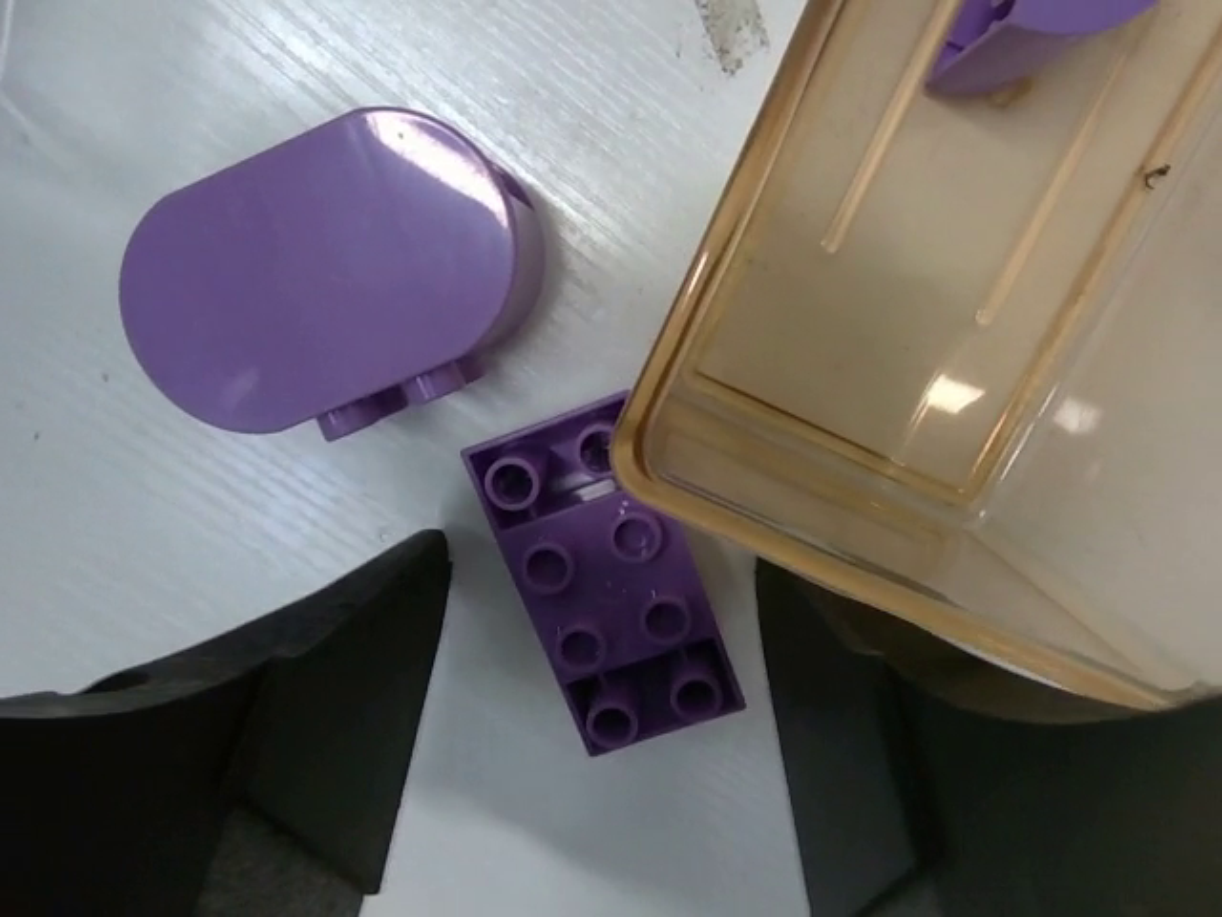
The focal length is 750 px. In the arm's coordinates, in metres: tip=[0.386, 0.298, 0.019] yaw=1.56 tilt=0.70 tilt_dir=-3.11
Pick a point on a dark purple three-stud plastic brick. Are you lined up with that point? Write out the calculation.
Dark purple three-stud plastic brick: pixel (1003, 39)
Spot straight below the gripper: (598, 549)
Error right in the image ~ 0.059 m
Error up in the image ~ 0.084 m
Image right, in the arm's axes = (cos(yaw), sin(yaw)) = (cos(1.56), sin(1.56)) = (0.011, 1.000)
Image up, in the arm's axes = (-sin(yaw), cos(yaw)) = (-1.000, 0.011)
Move = error right * image right + error up * image up = 0.059 * (0.011, 1.000) + 0.084 * (-1.000, 0.011) = (-0.083, 0.060) m
Target = tip + move = (0.386, 0.298) + (-0.083, 0.060) = (0.303, 0.358) m
Distance to move = sqrt((-0.083)**2 + 0.060**2) = 0.102 m
Lined up (within 0.02 m)? 0.102 >= 0.02, so no
